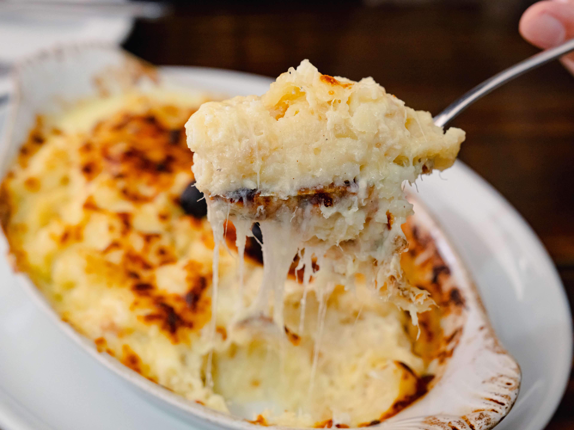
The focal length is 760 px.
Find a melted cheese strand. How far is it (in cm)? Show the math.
Pixel: (214, 293)
Endpoints: (209, 387), (217, 214)
Apparent size = √((217 − 209)² + (387 − 214)²) = 173 px
Real size ≈ 4.9 cm
Depth = focal length × real size / apparent size = 760 × 4.9 / 173 = 21.5 cm
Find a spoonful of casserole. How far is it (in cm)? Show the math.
Pixel: (319, 182)
Endpoints: (190, 120), (431, 301)
Apparent size = √((431 − 190)² + (301 − 120)²) = 301 px
Real size ≈ 7.7 cm
Depth = focal length × real size / apparent size = 760 × 7.7 / 301 = 19.4 cm
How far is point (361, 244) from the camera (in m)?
0.204
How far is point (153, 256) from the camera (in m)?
0.245
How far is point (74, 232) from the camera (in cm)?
25.0
